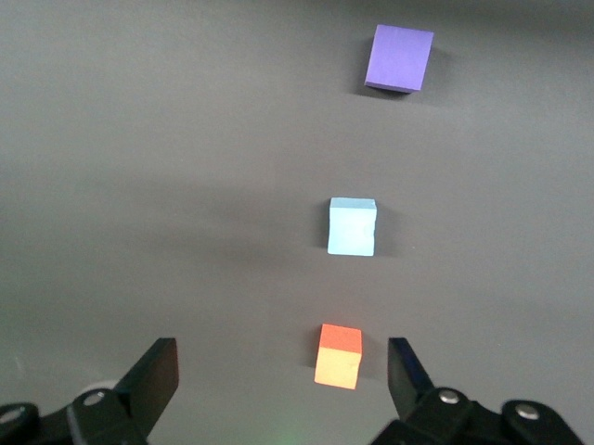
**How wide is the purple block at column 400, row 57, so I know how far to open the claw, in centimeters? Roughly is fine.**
6 centimeters.

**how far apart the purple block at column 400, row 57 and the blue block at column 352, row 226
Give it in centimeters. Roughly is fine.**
20 centimeters.

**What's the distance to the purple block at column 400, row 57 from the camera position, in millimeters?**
392 millimeters.

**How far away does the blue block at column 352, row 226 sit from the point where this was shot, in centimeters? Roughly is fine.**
45 centimeters.

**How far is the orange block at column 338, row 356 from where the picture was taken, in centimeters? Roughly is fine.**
51 centimeters.

